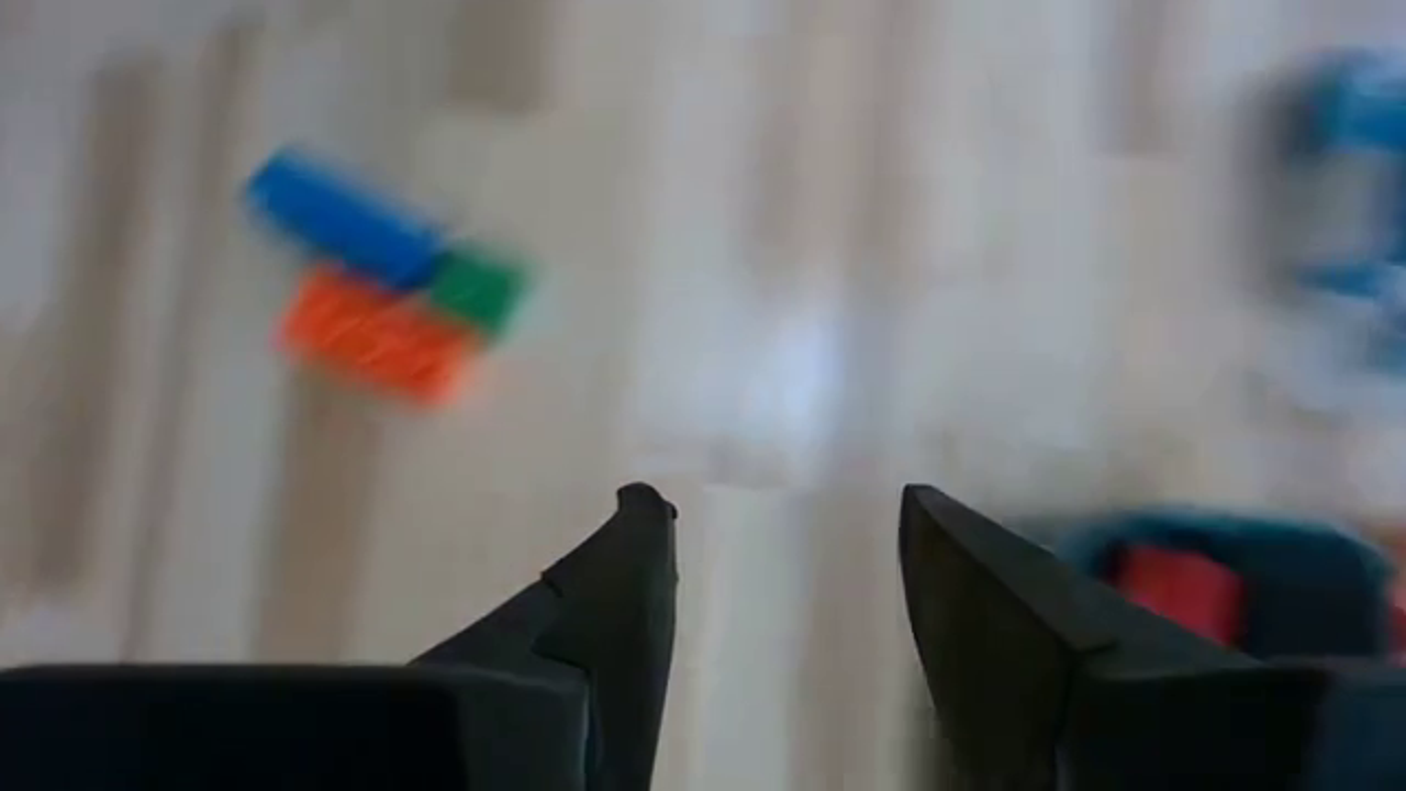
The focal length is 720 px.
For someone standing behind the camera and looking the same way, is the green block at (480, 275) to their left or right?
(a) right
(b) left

(b) left

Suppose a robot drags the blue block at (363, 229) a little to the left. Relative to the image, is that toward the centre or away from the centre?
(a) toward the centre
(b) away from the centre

(b) away from the centre

